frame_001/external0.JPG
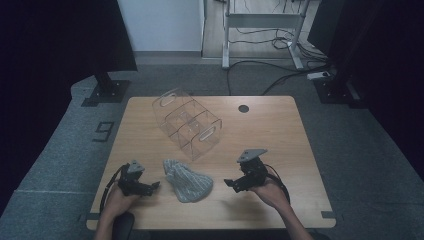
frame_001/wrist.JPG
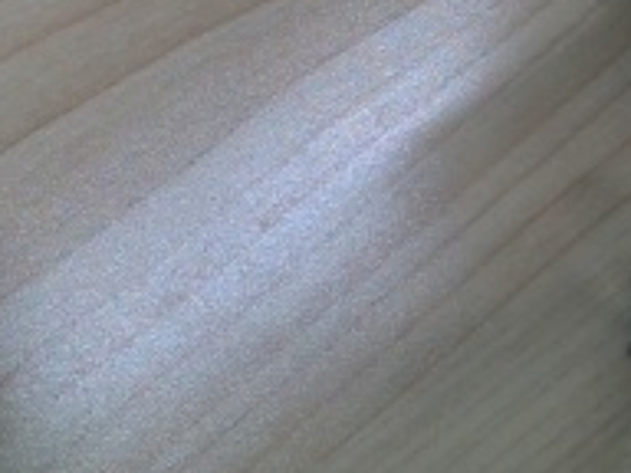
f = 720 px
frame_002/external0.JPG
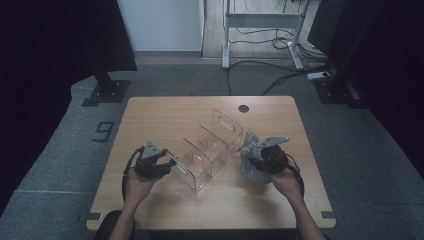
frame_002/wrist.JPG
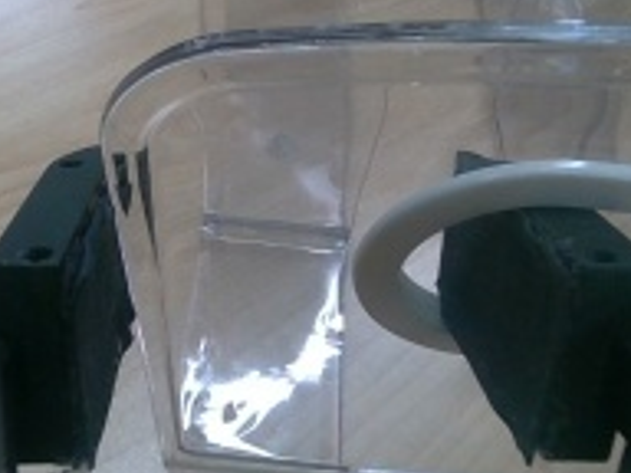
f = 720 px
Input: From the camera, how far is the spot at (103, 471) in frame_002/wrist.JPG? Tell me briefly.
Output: The depth is 7.2 in.
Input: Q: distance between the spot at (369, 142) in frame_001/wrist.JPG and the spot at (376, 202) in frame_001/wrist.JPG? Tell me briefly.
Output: I get 0.4 in.
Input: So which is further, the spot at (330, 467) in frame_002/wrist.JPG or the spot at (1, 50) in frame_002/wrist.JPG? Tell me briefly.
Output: Probably the spot at (1, 50) in frame_002/wrist.JPG.
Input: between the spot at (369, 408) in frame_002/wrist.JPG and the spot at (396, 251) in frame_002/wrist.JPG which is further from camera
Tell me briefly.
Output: The spot at (369, 408) in frame_002/wrist.JPG, it's more distant.
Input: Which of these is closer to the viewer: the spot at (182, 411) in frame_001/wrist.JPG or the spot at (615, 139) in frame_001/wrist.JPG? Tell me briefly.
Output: It's the spot at (182, 411) in frame_001/wrist.JPG.
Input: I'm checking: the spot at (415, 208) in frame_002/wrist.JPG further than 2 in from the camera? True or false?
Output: True
